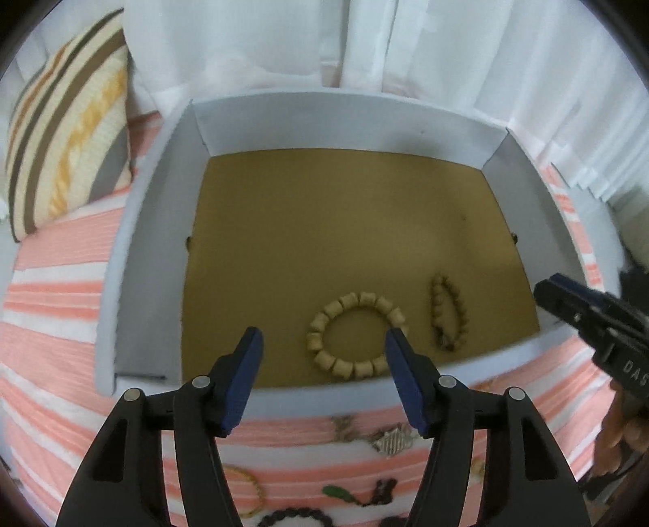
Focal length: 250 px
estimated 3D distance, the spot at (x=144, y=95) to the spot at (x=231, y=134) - 215 millimeters
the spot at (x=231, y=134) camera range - 275 millimeters
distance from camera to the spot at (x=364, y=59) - 271 millimeters
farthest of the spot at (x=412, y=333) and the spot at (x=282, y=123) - The spot at (x=282, y=123)
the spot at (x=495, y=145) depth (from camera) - 298 millimeters
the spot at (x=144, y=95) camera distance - 261 millimeters
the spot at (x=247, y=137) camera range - 286 millimeters
